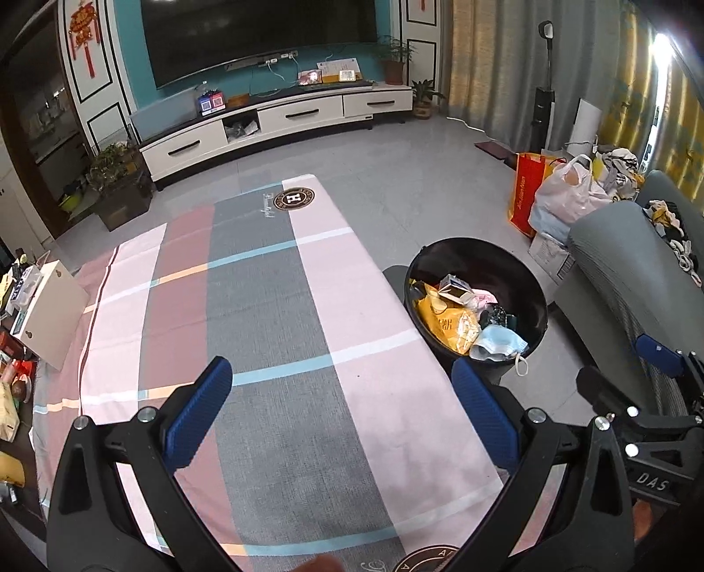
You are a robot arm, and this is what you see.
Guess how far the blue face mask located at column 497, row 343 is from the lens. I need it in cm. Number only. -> 29.6
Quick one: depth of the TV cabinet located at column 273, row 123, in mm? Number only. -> 1558
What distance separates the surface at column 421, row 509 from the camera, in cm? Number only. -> 18.6
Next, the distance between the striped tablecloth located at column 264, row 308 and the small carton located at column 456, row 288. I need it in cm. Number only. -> 25.9
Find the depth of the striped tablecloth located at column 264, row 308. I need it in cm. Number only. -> 35.2
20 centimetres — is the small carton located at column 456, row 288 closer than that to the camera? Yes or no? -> no
